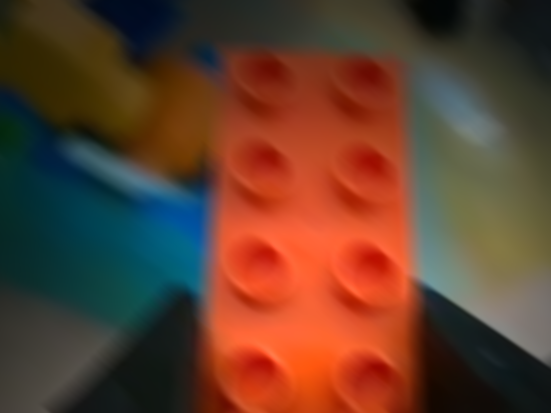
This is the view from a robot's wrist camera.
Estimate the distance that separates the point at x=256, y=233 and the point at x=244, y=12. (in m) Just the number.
0.256
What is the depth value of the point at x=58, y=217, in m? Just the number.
0.181
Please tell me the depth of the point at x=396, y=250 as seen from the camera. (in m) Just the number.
0.094
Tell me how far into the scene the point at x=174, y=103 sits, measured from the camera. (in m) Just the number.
0.252
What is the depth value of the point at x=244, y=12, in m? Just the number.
0.328
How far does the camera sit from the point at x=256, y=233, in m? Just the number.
0.094
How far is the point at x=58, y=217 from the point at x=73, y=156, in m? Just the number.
0.050
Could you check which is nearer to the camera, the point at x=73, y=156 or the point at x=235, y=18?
point at x=73, y=156
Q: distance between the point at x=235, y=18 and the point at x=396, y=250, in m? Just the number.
0.260
